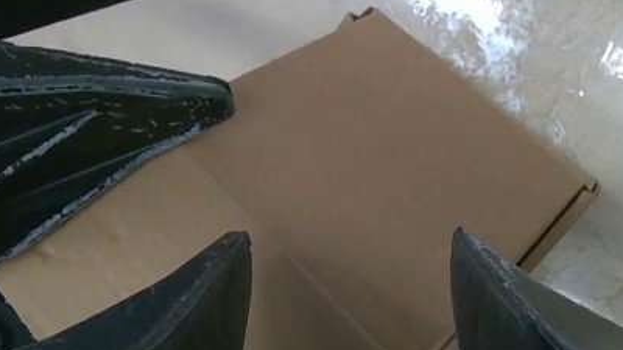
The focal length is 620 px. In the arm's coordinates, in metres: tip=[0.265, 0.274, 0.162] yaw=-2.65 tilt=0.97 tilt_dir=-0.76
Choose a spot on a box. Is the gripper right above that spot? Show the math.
Box: at (360, 151)
Going straight down, the gripper lands at: (385, 233)
Offset right in the image ≈ -0.014 m
Offset up in the image ≈ 0.025 m
Image right, in the arm's axes = (cos(yaw), sin(yaw)) = (cos(-2.65), sin(-2.65)) = (-0.882, -0.472)
Image up, in the arm's axes = (-sin(yaw), cos(yaw)) = (0.472, -0.882)
Move = offset right × image right + offset up × image up = -0.014 × (-0.882, -0.472) + 0.025 × (0.472, -0.882) = (0.024, -0.015) m
Goal = tip + move = (0.265, 0.274) + (0.024, -0.015) = (0.289, 0.259) m
Distance to move = √(0.024² + (-0.015)²) = 0.028 m
Lined up (within 0.02 m)? 0.028 ≥ 0.02, so no
